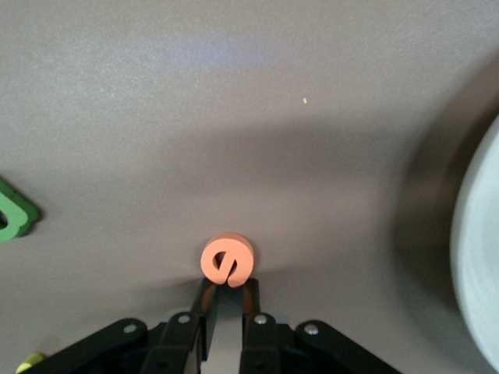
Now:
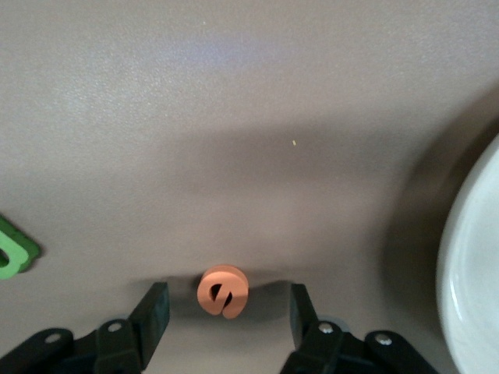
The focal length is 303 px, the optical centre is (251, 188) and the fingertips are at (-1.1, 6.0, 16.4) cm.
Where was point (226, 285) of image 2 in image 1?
[231, 253]
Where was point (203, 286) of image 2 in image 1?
[208, 253]
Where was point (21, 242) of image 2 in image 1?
[20, 204]
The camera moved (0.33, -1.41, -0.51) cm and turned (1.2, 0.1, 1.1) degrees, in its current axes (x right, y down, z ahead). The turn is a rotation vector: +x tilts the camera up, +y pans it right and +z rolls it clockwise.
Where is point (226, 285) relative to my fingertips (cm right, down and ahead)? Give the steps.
Same point in image 1: (231, 253)
Lens distortion: small
Without the rotation = (231, 253) rotated by (-1.2, -0.1, -1.1) degrees = (232, 260)
Parallax in y = 260 - 285 = -25 px
Pixels from centre = 260 - 188 = 72 px
Depth = (focal length × move down - pixels from centre × move ahead) / parallax = (303 × (-1.41) - 72 × (-0.51)) / (-25) = (-427.23 - (-36.72)) / (-25) = -390.51 / (-25) = 15.6 cm
Right of the camera = (x - centre x) × depth / focal length = (226 - 251) × 15.6 / 303 = -1.3 cm
Down from the camera = (y - centre y) × depth / focal length = (285 - 188) × 15.6 / 303 = 5.0 cm
Offset = (right, down, depth) - fingertips = (-1.3, 5.0, 15.6) - (-1.1, 6.0, 16.4) = (-0.2, -1.0, -0.8) cm
Between the fingers? maybe
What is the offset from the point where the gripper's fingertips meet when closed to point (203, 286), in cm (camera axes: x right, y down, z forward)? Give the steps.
Same point in image 1: (208, 253)
Lens distortion: small
Without the rotation = (208, 253) rotated by (-1.2, -0.1, -1.1) degrees = (209, 261)
Parallax in y = 261 - 286 = -25 px
Pixels from centre = 261 - 188 = 73 px
Depth = (focal length × move down - pixels from centre × move ahead) / parallax = (303 × (-1.41) - 73 × (-0.51)) / (-25) = (-427.23 - (-37.23)) / (-25) = -390 / (-25) = 15.6 cm
Right of the camera = (x - centre x) × depth / focal length = (203 - 251) × 15.6 / 303 = -2.5 cm
Down from the camera = (y - centre y) × depth / focal length = (286 - 188) × 15.6 / 303 = 5.0 cm
Offset = (right, down, depth) - fingertips = (-2.5, 5.0, 15.6) - (-1.1, 6.0, 16.4) = (-1.4, -1.0, -0.8) cm
Between the fingers? yes
